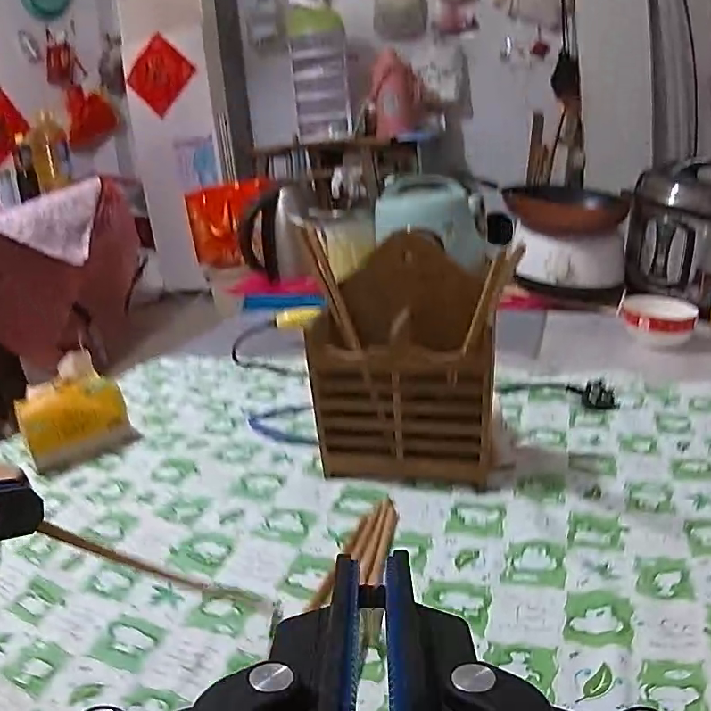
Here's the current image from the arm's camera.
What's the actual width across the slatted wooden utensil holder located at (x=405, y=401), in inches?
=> 5.7 in
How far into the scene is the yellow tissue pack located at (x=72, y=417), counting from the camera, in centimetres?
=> 51.0 cm
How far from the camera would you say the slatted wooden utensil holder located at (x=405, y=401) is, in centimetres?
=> 43.1 cm
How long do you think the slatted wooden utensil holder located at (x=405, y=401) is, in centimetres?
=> 20.5 cm
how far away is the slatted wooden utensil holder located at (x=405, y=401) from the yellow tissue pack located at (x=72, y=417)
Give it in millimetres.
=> 346 mm
